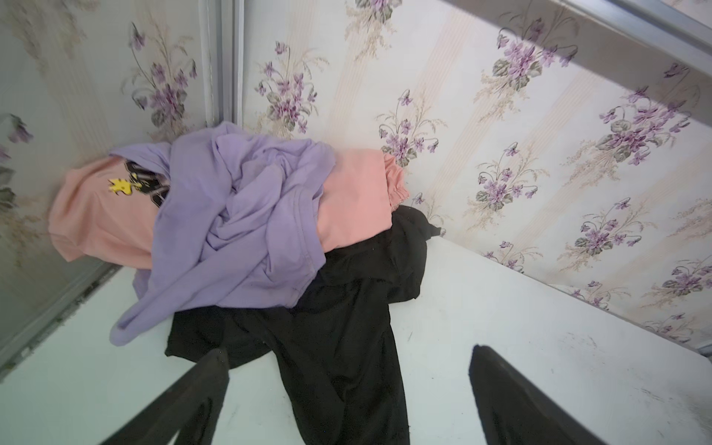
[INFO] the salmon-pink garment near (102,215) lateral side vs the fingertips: Left.
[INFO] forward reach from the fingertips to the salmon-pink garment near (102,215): 18.4cm.
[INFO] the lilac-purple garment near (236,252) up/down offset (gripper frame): 7.0cm down.
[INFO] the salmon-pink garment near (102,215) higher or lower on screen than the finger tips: Higher.
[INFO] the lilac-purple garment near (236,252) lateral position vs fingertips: 12.8cm to the left.
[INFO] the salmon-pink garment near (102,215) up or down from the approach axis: Down.
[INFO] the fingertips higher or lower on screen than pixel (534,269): Lower.
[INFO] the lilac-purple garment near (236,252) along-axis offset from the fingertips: 17.7cm.
